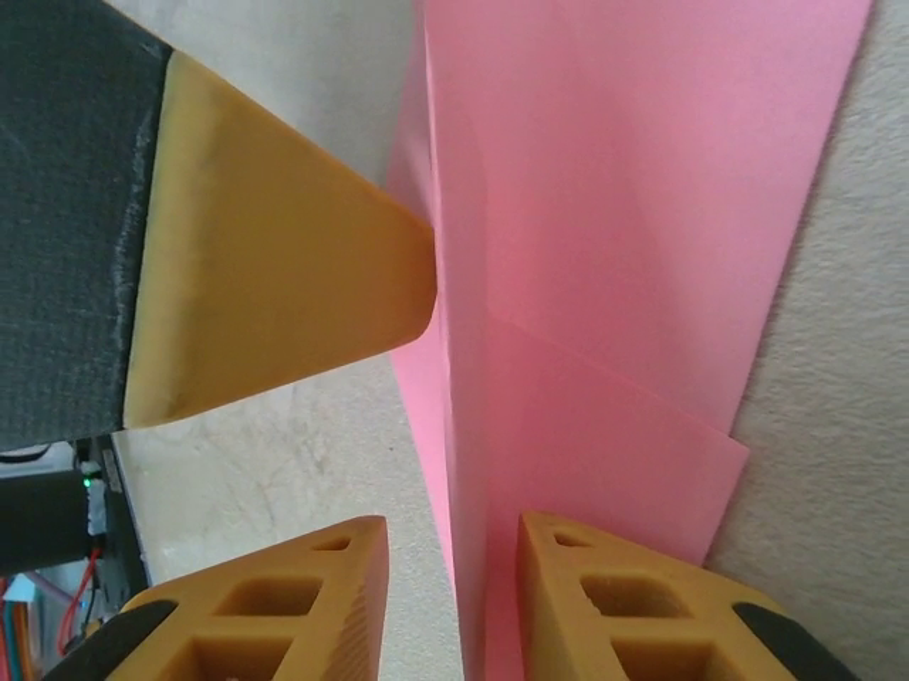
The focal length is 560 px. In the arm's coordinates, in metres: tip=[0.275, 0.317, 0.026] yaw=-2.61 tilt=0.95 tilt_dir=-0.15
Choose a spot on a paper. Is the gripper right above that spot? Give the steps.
Paper: at (611, 166)
Where the gripper would land: (516, 523)
Offset right in the picture ≈ 0.022 m
Offset up in the picture ≈ 0.061 m
Picture right, in the arm's axes = (cos(yaw), sin(yaw)) = (cos(-2.61), sin(-2.61)) = (-0.862, -0.507)
Picture up, in the arm's axes = (-sin(yaw), cos(yaw)) = (0.507, -0.862)
Move = offset right × picture right + offset up × picture up = 0.022 × (-0.862, -0.507) + 0.061 × (0.507, -0.862) = (0.012, -0.064) m
Target = tip + move = (0.275, 0.317) + (0.012, -0.064) = (0.287, 0.253) m
Length of the move = √(0.012² + (-0.064)²) = 0.065 m
Lined up (within 0.02 m)? 0.065 ≥ 0.02, so no
